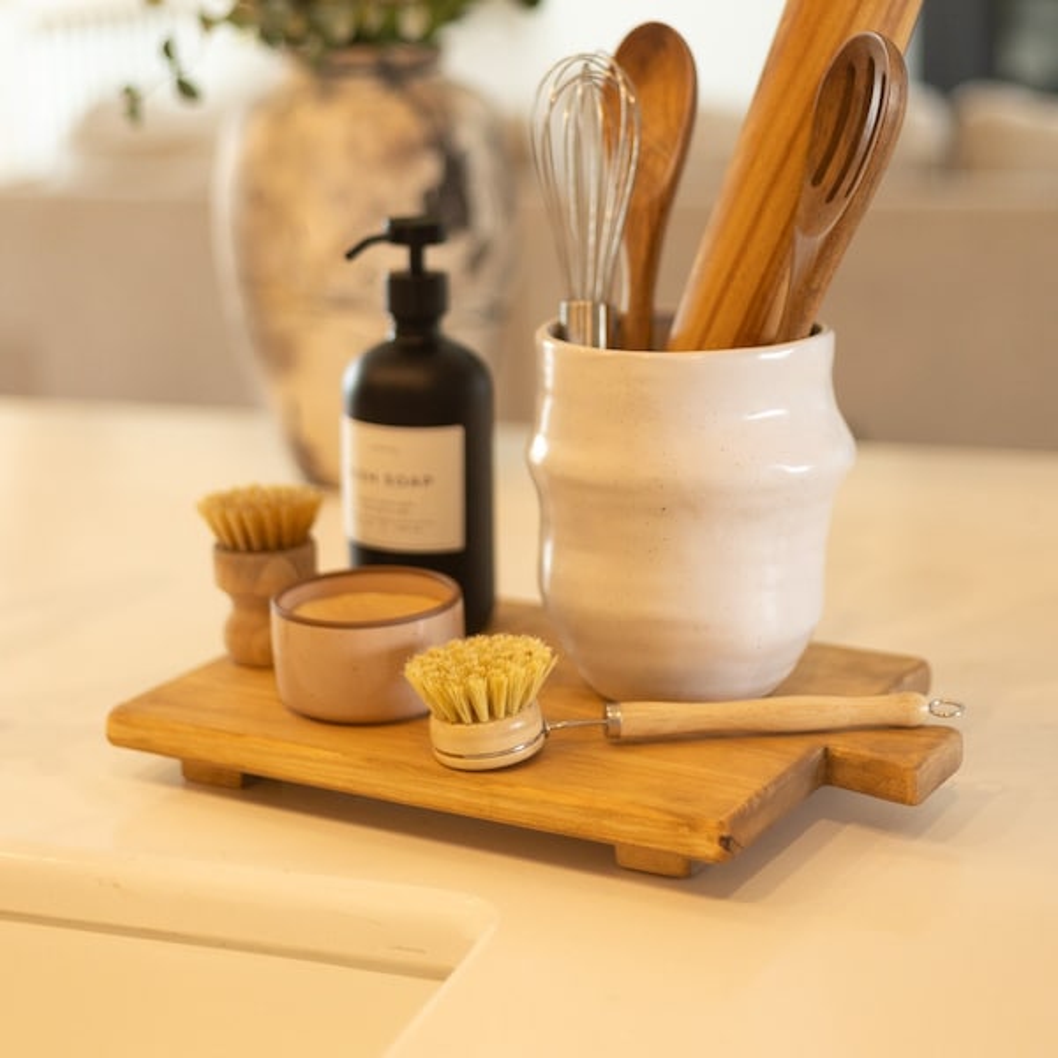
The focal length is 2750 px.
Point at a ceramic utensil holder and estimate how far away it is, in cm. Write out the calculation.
Pixel: (685, 512)
Edges: (674, 699), (695, 353)
Span in pixels = √((695 - 674)² + (699 - 353)²) = 347 px
Actual span ≈ 15.9 cm
Distance from the camera = focal length · actual span / span in pixels = 2750 · 15.9 / 347 = 126.0 cm
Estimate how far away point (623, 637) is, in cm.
127.7
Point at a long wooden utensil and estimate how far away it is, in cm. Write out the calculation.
Pixel: (656, 164)
Edges: (639, 348), (667, 27)
Span in pixels = √((667 - 639)² + (348 - 27)²) = 322 px
Actual span ≈ 15.7 cm
Distance from the camera = focal length · actual span / span in pixels = 2750 · 15.7 / 322 = 134.1 cm
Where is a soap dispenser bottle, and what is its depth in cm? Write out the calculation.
Pixel: (420, 436)
Edges: (399, 217), (469, 630)
Span in pixels = √((469 - 399)² + (630 - 217)²) = 419 px
Actual span ≈ 21.9 cm
Distance from the camera = focal length · actual span / span in pixels = 2750 · 21.9 / 419 = 143.7 cm
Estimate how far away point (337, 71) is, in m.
1.868
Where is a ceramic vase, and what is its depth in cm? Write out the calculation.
Pixel: (344, 198)
Edges: (295, 455), (418, 50)
Span in pixels = √((418 - 295)² + (455 - 50)²) = 423 px
Actual span ≈ 28.8 cm
Distance from the camera = focal length · actual span / span in pixels = 2750 · 28.8 / 423 = 187.2 cm
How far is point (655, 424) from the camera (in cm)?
123.9
